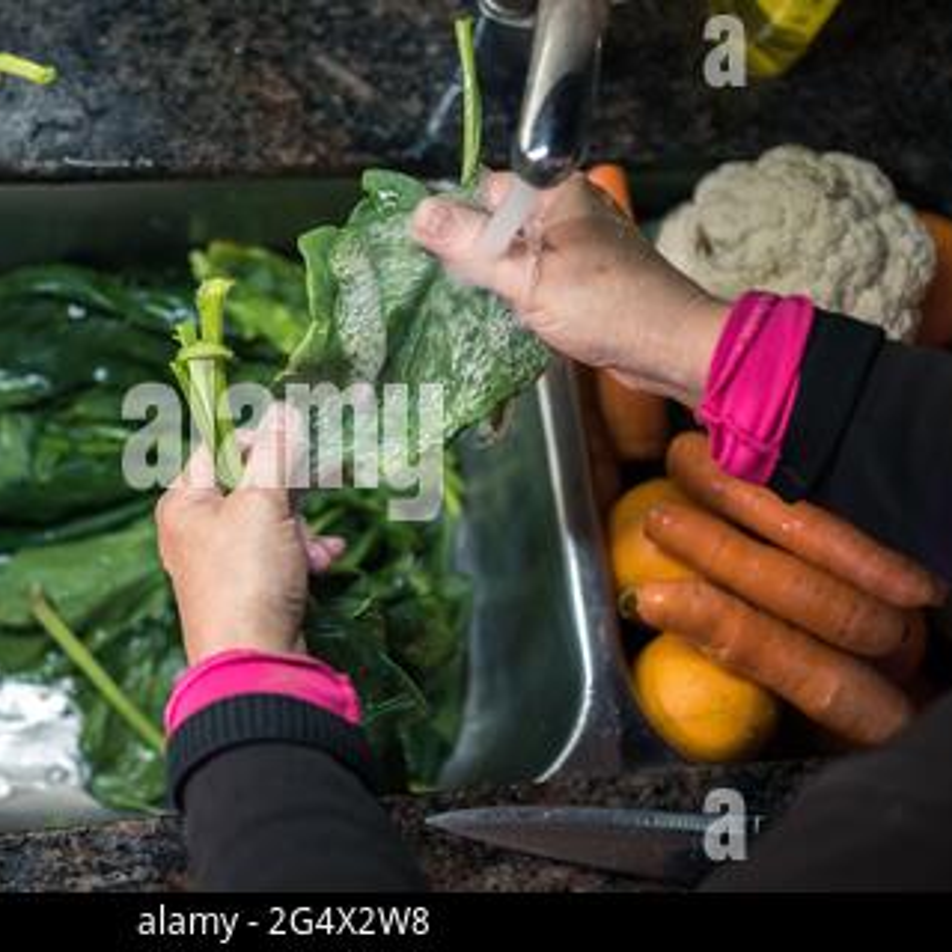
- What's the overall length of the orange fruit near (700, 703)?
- close to 0.08 meters
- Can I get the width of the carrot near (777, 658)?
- About 0.03 meters, judging by the image.
